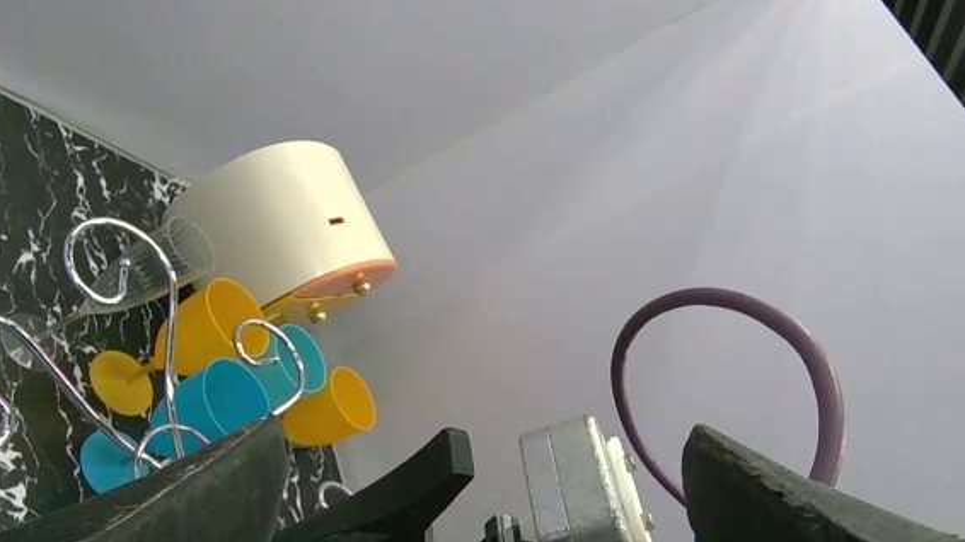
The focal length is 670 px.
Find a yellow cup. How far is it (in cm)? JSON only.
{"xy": [340, 411], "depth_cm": 75.6}
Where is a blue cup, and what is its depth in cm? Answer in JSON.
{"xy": [222, 396], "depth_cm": 62.6}
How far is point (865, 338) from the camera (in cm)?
78.6
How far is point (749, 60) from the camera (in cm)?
91.3
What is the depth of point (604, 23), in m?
0.94
